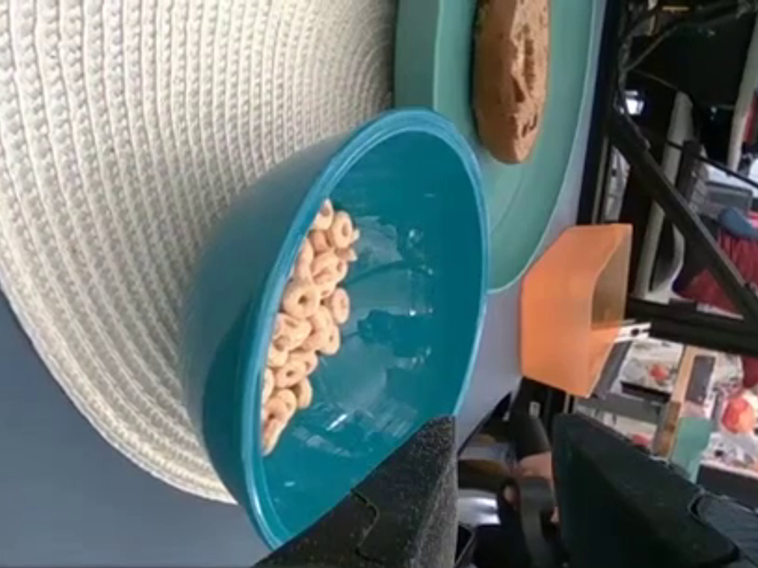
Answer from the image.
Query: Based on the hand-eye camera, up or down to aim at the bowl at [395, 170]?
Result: In the picture, up.
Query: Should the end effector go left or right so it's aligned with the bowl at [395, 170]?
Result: Left, that's it.
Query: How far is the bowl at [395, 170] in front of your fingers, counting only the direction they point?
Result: Estimated 13 centimeters.
